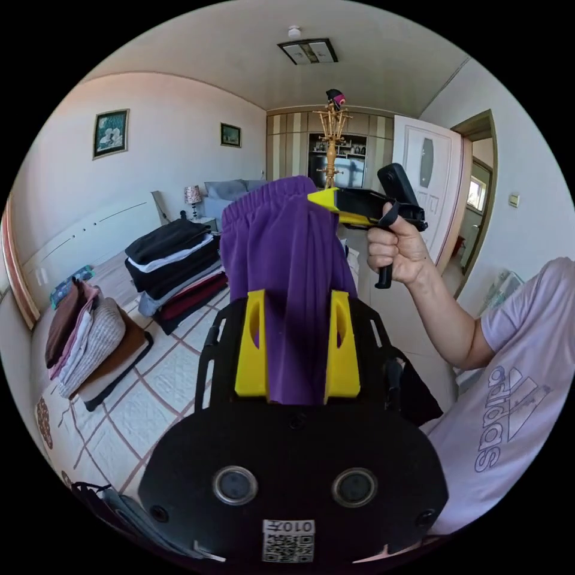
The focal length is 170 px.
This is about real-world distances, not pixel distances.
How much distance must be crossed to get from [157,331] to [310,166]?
482.7 cm

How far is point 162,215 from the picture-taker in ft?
6.290

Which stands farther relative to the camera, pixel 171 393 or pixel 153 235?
pixel 153 235

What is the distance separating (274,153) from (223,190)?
91.06 inches

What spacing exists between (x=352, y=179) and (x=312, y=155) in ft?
3.988

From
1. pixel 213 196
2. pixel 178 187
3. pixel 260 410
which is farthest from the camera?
pixel 213 196

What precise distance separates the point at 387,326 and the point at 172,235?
6.633 feet

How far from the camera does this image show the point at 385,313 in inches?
72.15

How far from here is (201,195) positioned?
2.412m

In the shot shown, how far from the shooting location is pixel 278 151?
3563 millimetres

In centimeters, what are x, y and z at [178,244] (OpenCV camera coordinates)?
(-42.2, -18.5, 54.4)

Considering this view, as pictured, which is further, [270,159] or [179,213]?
[270,159]

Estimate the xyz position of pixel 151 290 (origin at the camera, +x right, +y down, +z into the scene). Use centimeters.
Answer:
(-49.7, -1.0, 48.6)

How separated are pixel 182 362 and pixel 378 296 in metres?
2.265

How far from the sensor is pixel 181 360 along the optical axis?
0.507 metres

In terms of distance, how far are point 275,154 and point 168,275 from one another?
4835mm

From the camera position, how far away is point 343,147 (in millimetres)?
3196

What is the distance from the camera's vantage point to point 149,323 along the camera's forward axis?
628mm

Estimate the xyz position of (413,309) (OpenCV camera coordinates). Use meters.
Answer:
(1.664, 0.224, 1.867)

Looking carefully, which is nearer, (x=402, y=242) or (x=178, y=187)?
(x=402, y=242)

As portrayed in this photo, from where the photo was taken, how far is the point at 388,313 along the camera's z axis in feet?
6.034

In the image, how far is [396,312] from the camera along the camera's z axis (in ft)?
6.054

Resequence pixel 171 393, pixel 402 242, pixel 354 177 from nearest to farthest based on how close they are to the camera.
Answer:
pixel 402 242 → pixel 171 393 → pixel 354 177
